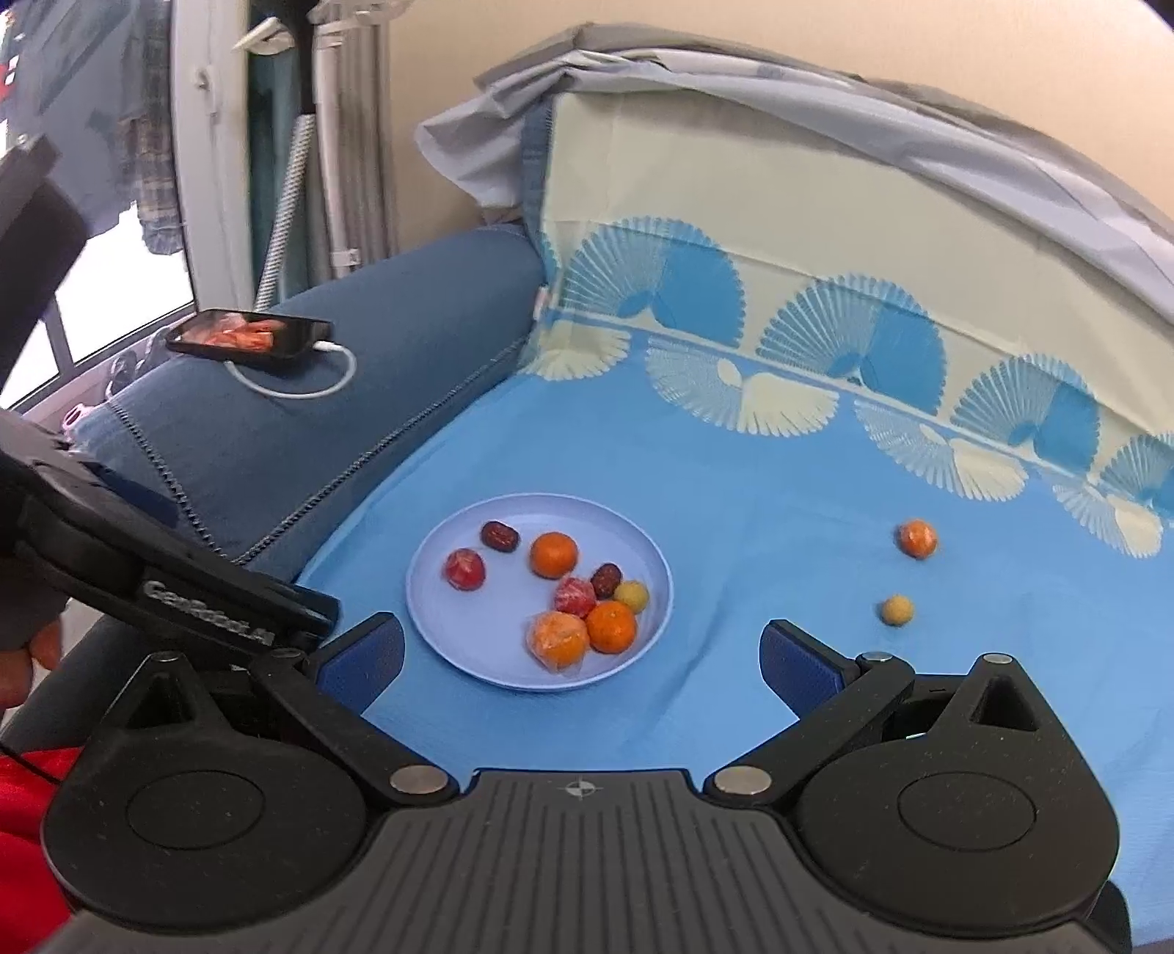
**Which is the shorter object by length in real life, the orange fruit at [609, 624] or the plate at [478, 630]?**
The orange fruit.

**In camera-relative terms, what left/right, up/down and forward/back movement carries the plate at [478, 630] to the position of the orange fruit at [609, 624]?**
Right: 0.094m, up: 0.010m, back: 0.017m.

